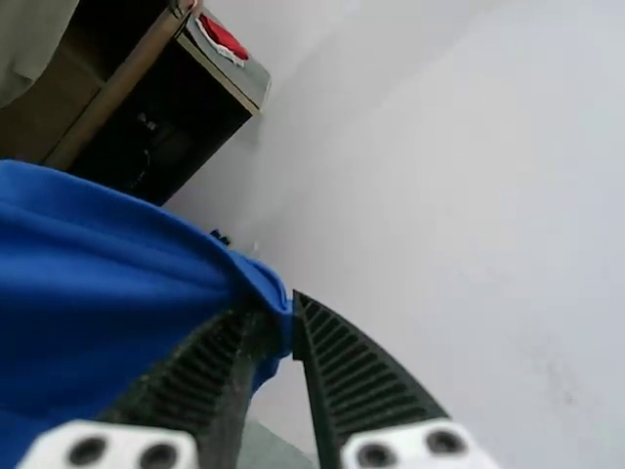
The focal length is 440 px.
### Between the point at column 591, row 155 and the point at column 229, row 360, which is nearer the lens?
point at column 229, row 360

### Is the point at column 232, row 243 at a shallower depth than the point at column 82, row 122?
No

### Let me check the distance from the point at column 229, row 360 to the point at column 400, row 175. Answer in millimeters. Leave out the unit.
790

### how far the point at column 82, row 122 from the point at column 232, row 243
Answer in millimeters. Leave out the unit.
490

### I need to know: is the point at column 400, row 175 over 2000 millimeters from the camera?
No

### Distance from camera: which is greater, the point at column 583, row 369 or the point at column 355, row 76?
point at column 355, row 76

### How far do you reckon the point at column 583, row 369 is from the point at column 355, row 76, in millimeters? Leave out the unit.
833

